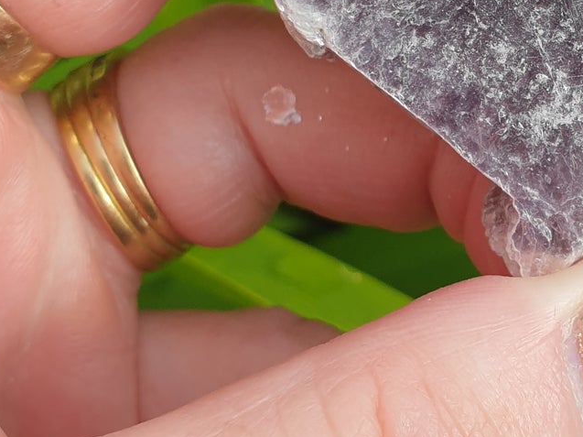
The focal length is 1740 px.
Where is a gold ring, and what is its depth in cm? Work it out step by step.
Pixel: (112, 165)
Edges: (72, 71), (154, 266)
Size in pixels = √((154 − 72)² + (266 − 71)²) = 212 px
True size ≈ 2.0 cm
Distance = focal length × true size ÷ size in pixels = 1740 × 2.0 ÷ 212 = 16.4 cm
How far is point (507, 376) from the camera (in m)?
0.126
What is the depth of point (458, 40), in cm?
13.7
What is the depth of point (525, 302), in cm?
12.9
